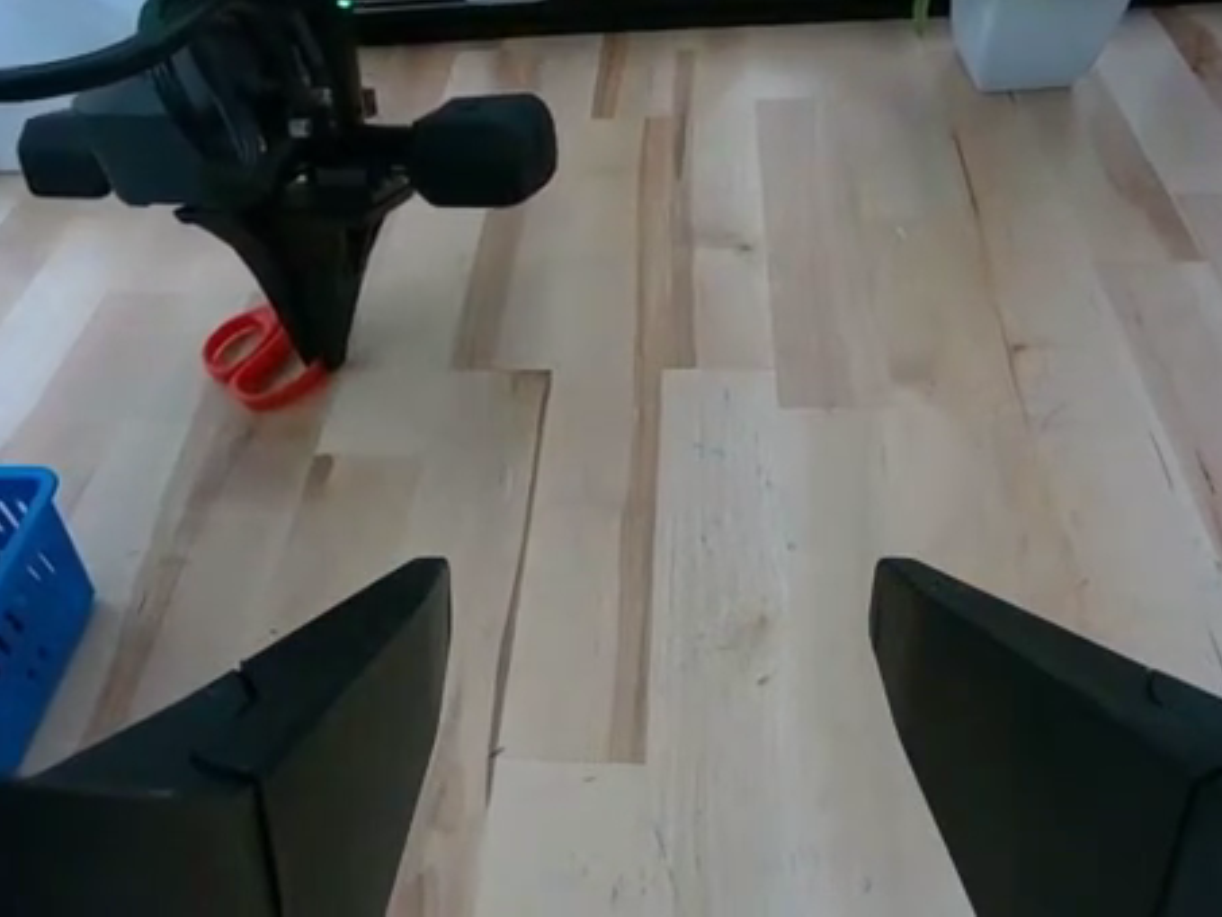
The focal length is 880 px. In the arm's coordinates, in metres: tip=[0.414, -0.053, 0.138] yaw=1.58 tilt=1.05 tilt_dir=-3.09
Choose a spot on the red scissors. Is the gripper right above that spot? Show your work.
Red scissors: pixel (246, 351)
Going straight down, the gripper lands at: (678, 893)
Offset right in the picture ≈ -0.169 m
Offset up in the picture ≈ 0.215 m
Picture right, in the arm's axes = (cos(yaw), sin(yaw)) = (cos(1.58), sin(1.58)) = (-0.009, 1.000)
Picture up, in the arm's axes = (-sin(yaw), cos(yaw)) = (-1.000, -0.009)
Move = offset right × picture right + offset up × picture up = -0.169 × (-0.009, 1.000) + 0.215 × (-1.000, -0.009) = (-0.213, -0.171) m
Goal = tip + move = (0.414, -0.053) + (-0.213, -0.171) = (0.201, -0.224) m
Distance to move = √((-0.213)² + (-0.171)²) = 0.273 m
Lined up (within 0.02 m)? 0.273 ≥ 0.02, so no
